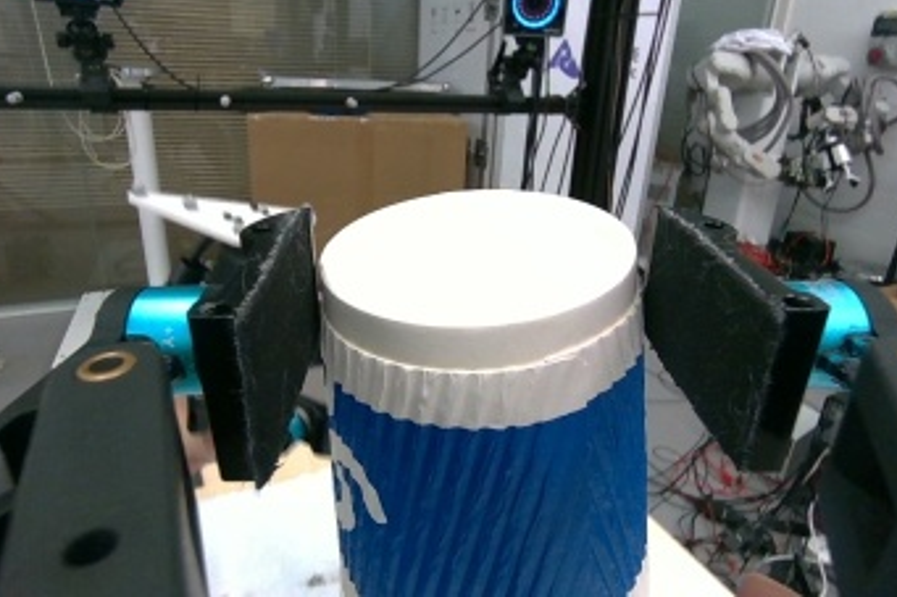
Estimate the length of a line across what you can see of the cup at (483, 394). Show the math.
Real size ≈ 5.2 cm
Edges: (330, 398), (643, 390)
Size in pixels = √((643 - 330)² + (398 - 390)²) = 313 px
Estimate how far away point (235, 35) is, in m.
2.155
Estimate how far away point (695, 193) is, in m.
3.012
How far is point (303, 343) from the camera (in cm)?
9.6
